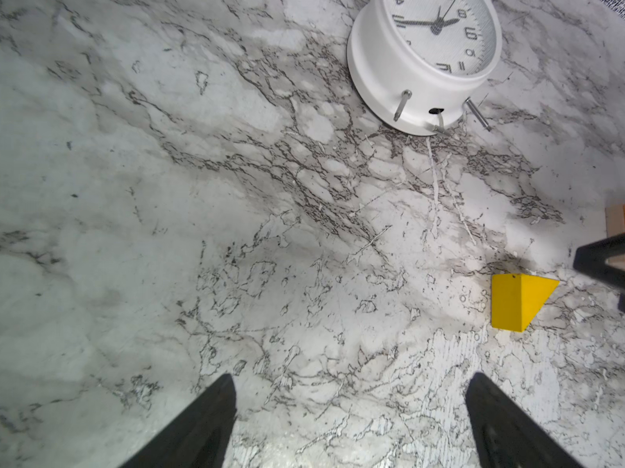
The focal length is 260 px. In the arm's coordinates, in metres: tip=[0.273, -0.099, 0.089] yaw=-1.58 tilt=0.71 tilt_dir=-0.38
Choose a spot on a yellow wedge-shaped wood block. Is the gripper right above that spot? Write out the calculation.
Yellow wedge-shaped wood block: pixel (522, 293)
Where the gripper would land: (308, 347)
Offset right in the picture ≈ 0.153 m
Offset up in the picture ≈ 0.032 m
Picture right, in the arm's axes = (cos(yaw), sin(yaw)) = (cos(-1.58), sin(-1.58)) = (-0.009, -1.000)
Picture up, in the arm's axes = (-sin(yaw), cos(yaw)) = (1.000, -0.009)
Move = offset right · picture right + offset up · picture up = 0.153 · (-0.009, -1.000) + 0.032 · (1.000, -0.009) = (0.031, -0.153) m
Target = tip + move = (0.273, -0.099) + (0.031, -0.153) = (0.304, -0.252) m
Length of the move = √(0.031² + (-0.153)²) = 0.156 m
Lined up (within 0.02 m)? 0.156 ≥ 0.02, so no
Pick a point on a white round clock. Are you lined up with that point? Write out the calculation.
White round clock: pixel (410, 52)
Where the gripper would land: (308, 347)
Offset right in the picture ≈ 0.050 m
Offset up in the picture ≈ 0.174 m
Picture right, in the arm's axes = (cos(yaw), sin(yaw)) = (cos(-1.58), sin(-1.58)) = (-0.009, -1.000)
Picture up, in the arm's axes = (-sin(yaw), cos(yaw)) = (1.000, -0.009)
Move = offset right · picture right + offset up · picture up = 0.050 · (-0.009, -1.000) + 0.174 · (1.000, -0.009) = (0.174, -0.052) m
Target = tip + move = (0.273, -0.099) + (0.174, -0.052) = (0.447, -0.151) m
Length of the move = √(0.174² + (-0.052)²) = 0.182 m
Lined up (within 0.02 m)? 0.182 ≥ 0.02, so no
